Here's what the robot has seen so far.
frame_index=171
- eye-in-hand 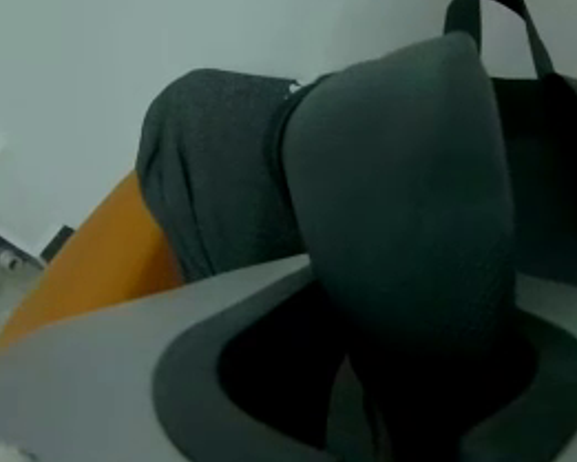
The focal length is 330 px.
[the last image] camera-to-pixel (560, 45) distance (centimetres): 21.8
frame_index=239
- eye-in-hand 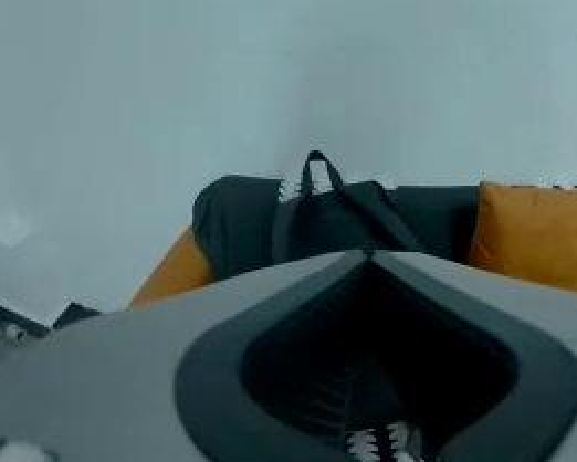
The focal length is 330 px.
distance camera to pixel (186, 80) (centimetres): 66.1
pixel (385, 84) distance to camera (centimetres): 60.0
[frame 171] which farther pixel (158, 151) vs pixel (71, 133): pixel (71, 133)
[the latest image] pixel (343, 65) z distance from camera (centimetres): 59.1
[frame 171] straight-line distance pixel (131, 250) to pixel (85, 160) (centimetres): 31.7
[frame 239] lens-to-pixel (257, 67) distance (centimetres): 62.3
